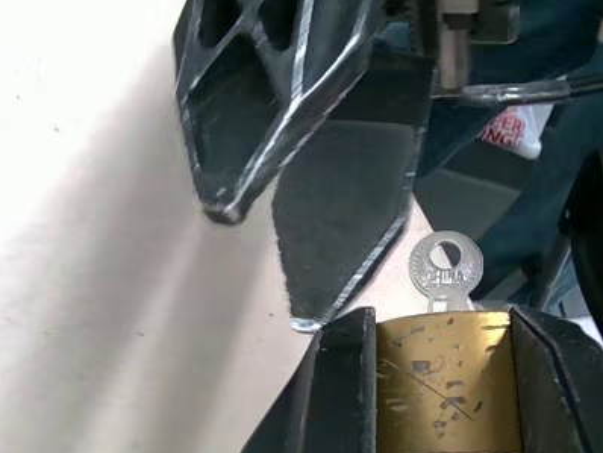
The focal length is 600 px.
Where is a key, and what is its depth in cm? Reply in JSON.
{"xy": [449, 273], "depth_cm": 10.4}
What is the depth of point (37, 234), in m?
0.201
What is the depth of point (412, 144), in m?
0.109
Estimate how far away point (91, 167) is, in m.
0.227
